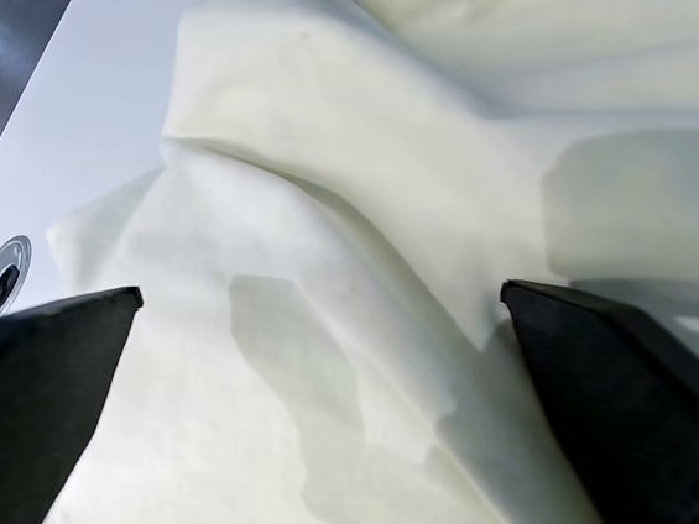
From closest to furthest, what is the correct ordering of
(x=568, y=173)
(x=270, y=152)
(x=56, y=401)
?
(x=56, y=401) → (x=568, y=173) → (x=270, y=152)

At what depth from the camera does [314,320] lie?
9.9 centimetres

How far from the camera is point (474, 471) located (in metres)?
0.073

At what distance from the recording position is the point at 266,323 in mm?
105

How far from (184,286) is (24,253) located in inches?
6.73

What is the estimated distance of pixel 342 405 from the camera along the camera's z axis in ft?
0.315

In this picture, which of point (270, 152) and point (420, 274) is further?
point (270, 152)

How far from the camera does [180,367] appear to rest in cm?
12.4

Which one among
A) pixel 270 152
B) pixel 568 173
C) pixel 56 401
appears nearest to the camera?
pixel 56 401

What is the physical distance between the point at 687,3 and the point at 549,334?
9.7 centimetres

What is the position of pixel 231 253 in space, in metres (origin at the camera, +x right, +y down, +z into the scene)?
(-0.040, -0.003, 0.127)

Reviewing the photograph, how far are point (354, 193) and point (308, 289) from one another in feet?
0.129

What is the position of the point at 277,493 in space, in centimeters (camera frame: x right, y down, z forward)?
(-2.0, 6.3, 9.8)

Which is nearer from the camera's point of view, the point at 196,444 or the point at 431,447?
the point at 431,447

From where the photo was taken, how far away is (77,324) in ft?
0.246

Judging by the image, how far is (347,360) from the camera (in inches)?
3.59

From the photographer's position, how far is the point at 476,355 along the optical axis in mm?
87

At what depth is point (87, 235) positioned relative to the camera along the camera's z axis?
0.180 m

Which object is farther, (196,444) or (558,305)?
(196,444)

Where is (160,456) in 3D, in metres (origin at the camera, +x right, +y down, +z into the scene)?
(-0.061, 0.063, 0.117)

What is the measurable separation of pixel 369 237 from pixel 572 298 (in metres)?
0.050

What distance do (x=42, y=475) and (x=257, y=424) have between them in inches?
2.08

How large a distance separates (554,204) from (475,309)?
0.033 metres
